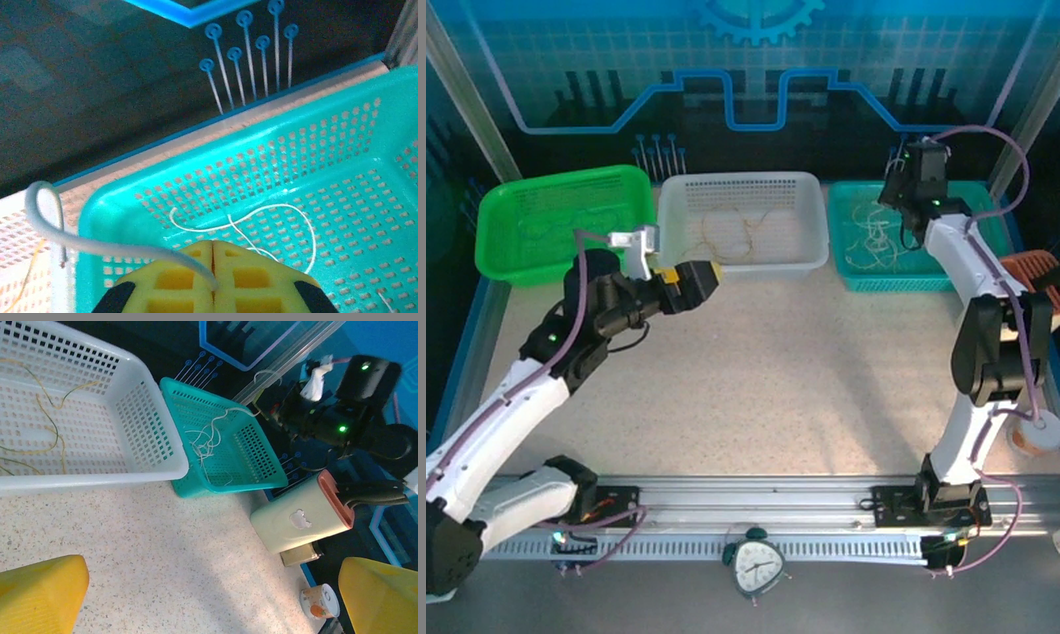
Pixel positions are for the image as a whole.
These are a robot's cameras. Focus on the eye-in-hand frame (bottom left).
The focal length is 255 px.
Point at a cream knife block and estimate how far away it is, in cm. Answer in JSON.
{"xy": [304, 517], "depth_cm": 56.8}
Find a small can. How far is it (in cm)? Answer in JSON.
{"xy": [319, 601], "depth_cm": 59.6}
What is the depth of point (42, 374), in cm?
40.3
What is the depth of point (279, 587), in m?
0.599
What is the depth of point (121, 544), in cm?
38.5
